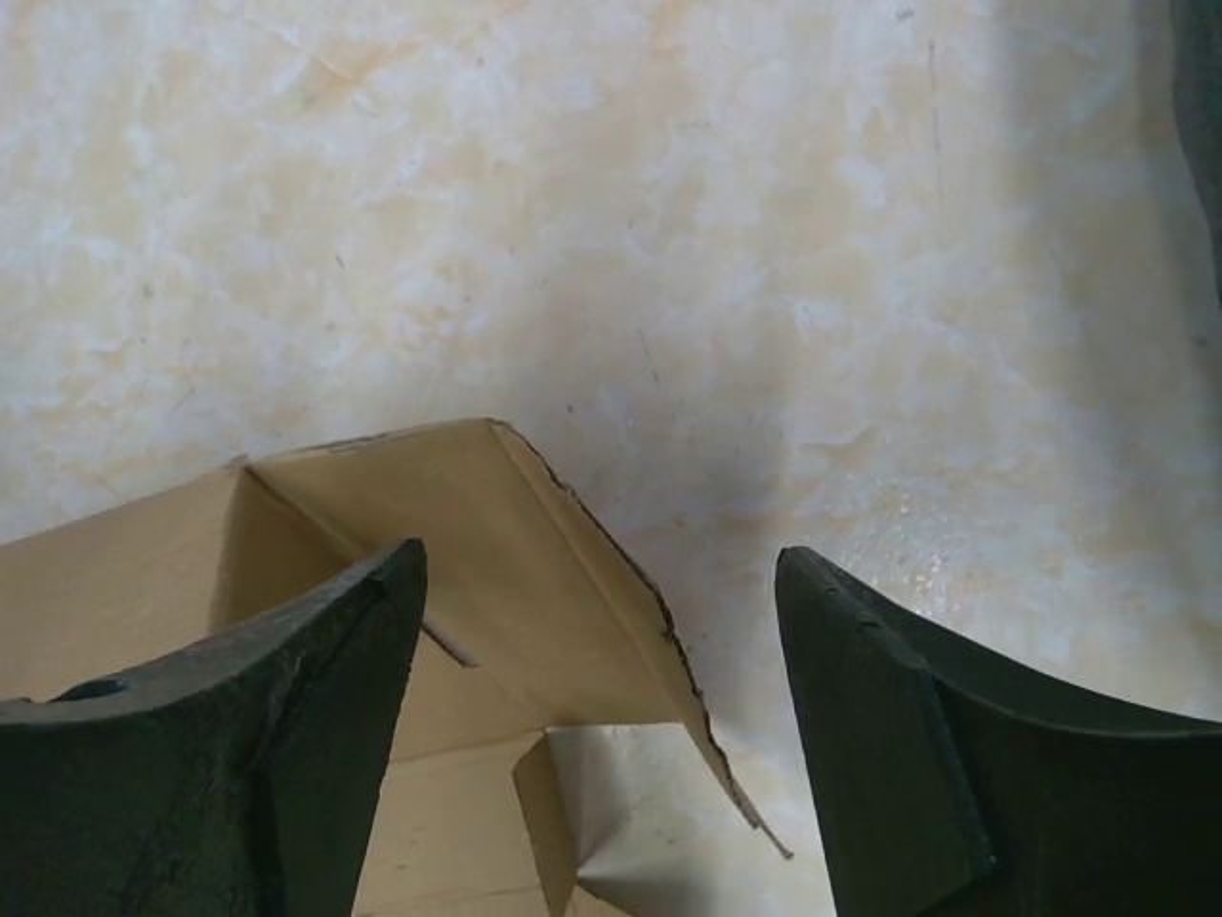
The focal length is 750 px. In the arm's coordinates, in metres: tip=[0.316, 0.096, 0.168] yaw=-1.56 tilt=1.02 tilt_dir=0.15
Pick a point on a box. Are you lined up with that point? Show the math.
Box: at (548, 631)
Where the gripper would land, going straight down: (679, 564)
Gap right in the image ~ -0.031 m
Gap up in the image ~ -0.021 m
Image right, in the arm's axes = (cos(yaw), sin(yaw)) = (cos(-1.56), sin(-1.56)) = (0.011, -1.000)
Image up, in the arm's axes = (-sin(yaw), cos(yaw)) = (1.000, 0.011)
Move = gap right * image right + gap up * image up = -0.031 * (0.011, -1.000) + (-0.021) * (1.000, 0.011) = (-0.021, 0.031) m
Goal = tip + move = (0.316, 0.096) + (-0.021, 0.031) = (0.295, 0.127) m
Distance to move = sqrt((-0.021)**2 + 0.031**2) = 0.037 m
Lined up (within 0.02 m)? 0.037 >= 0.02, so no
